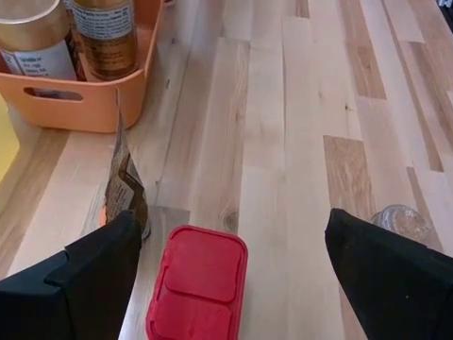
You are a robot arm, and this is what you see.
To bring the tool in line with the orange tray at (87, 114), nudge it left.
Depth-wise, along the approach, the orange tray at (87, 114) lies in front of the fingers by 18.1 centimetres.
